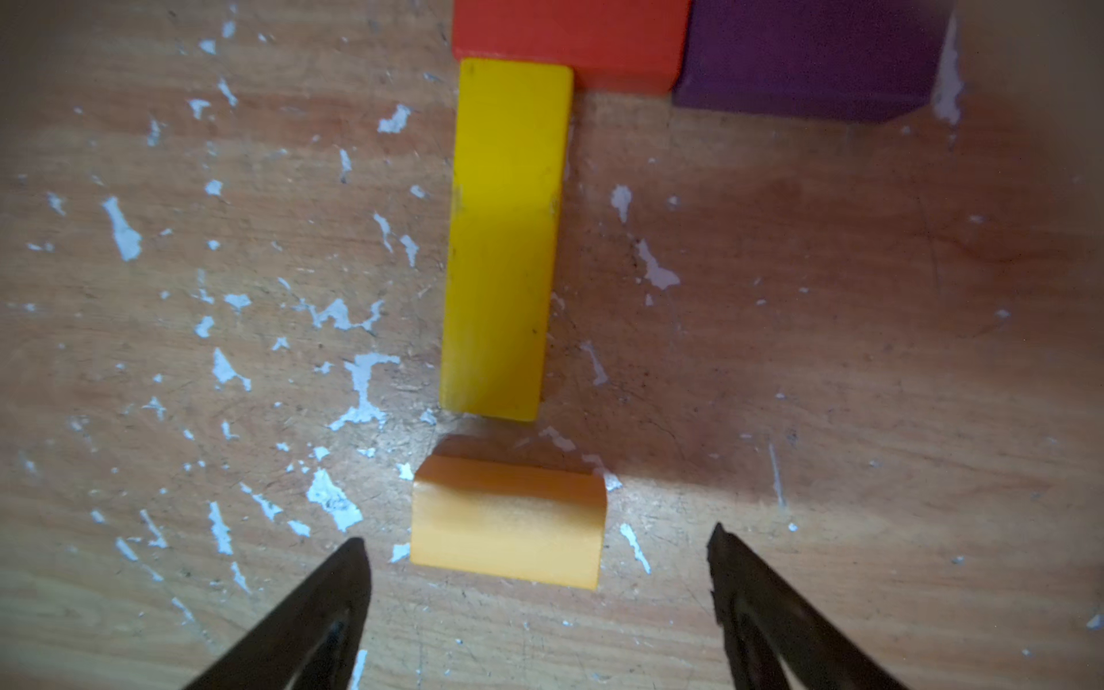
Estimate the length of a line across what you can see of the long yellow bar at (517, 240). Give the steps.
Actual size ≈ 2.9 cm
Edge pixels: (450, 235), (556, 244)
Size in pixels = √((556 − 450)² + (244 − 235)²) = 106 px
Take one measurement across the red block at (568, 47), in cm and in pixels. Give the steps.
Actual size ≈ 5.8 cm
Edge pixels: (452, 47), (682, 47)
Size in pixels = 682 − 452 = 230 px
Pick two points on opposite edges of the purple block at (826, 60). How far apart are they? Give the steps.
Actual size ≈ 6.0 cm
Edge pixels: (683, 60), (938, 60)
Size in pixels = 938 − 683 = 255 px
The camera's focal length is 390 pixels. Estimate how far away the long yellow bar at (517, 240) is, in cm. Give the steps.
Distance from the camera = focal length × actual size / size in pixels = 390 × 2.9 / 106 = 10.7 cm
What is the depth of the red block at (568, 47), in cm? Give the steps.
Distance from the camera = focal length × actual size / size in pixels = 390 × 5.8 / 230 = 9.8 cm
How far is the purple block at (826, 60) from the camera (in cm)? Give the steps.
Distance from the camera = focal length × actual size / size in pixels = 390 × 6.0 / 255 = 9.2 cm
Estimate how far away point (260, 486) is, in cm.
14.2
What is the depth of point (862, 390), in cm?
11.9
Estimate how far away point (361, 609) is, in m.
0.092
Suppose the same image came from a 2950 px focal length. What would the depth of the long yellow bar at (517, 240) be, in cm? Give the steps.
Distance from the camera = focal length × actual size / size in pixels = 2950 × 2.9 / 106 = 80.7 cm
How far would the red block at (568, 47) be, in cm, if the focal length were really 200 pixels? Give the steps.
Distance from the camera = focal length × actual size / size in pixels = 200 × 5.8 / 230 = 5.0 cm
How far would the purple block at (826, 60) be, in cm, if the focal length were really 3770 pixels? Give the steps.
Distance from the camera = focal length × actual size / size in pixels = 3770 × 6.0 / 255 = 88.7 cm
